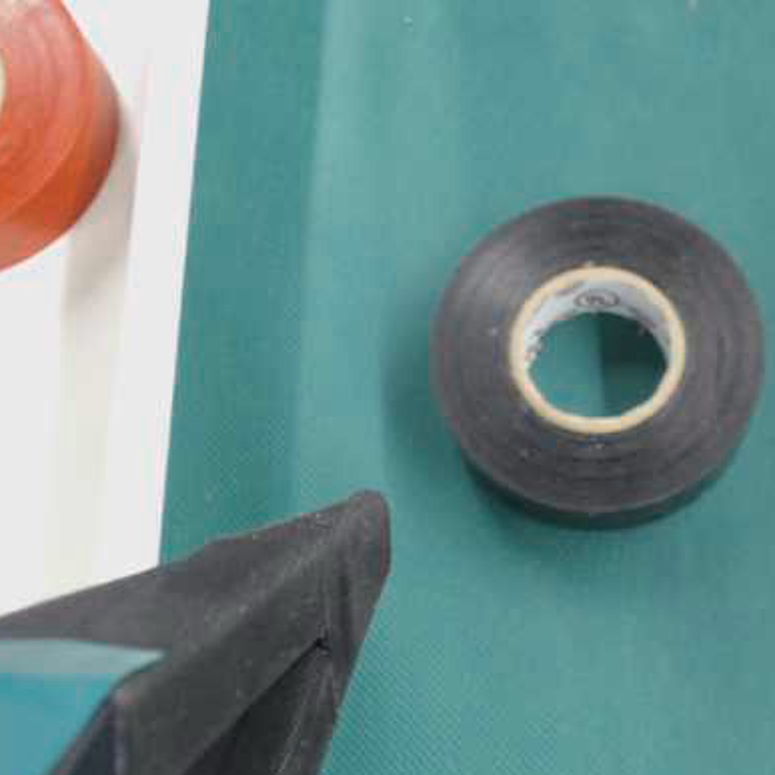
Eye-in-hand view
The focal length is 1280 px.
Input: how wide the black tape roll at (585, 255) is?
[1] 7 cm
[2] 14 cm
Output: 1
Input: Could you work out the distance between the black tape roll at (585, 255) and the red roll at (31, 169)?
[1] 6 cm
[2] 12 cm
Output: 2
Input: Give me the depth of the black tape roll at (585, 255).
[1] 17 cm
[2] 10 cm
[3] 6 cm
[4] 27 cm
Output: 4
